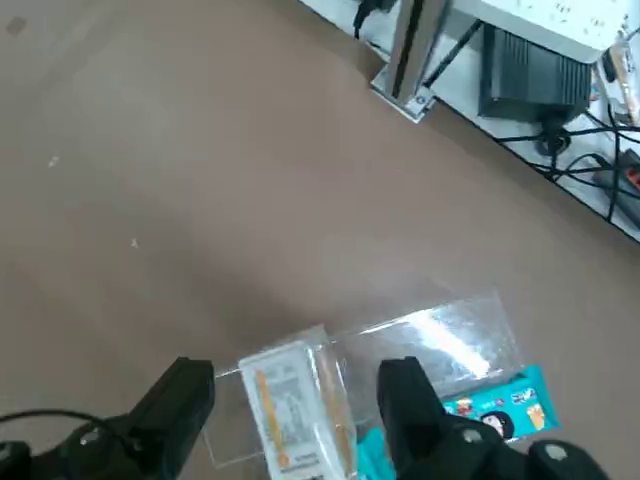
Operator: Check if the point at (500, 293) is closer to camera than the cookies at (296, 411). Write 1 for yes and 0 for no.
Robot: 0
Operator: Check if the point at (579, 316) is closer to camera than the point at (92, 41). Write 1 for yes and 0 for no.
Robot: 1
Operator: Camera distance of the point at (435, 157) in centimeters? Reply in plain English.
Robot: I'd say 51.8 cm.
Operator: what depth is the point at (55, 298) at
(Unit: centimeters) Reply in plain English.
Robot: About 51.7 cm from the camera.
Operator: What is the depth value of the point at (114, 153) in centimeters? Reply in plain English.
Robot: I'd estimate 54.1 cm.
